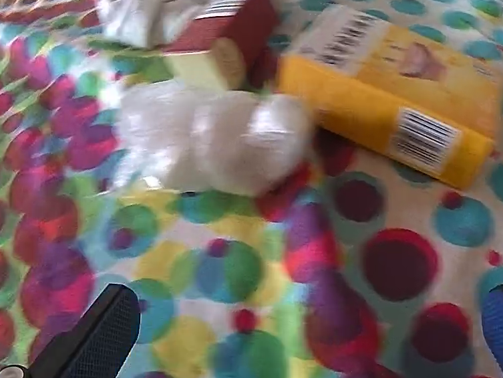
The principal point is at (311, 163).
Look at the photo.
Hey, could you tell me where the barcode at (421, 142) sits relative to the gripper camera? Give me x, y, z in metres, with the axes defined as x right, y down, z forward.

(0.042, -0.010, 0.153)

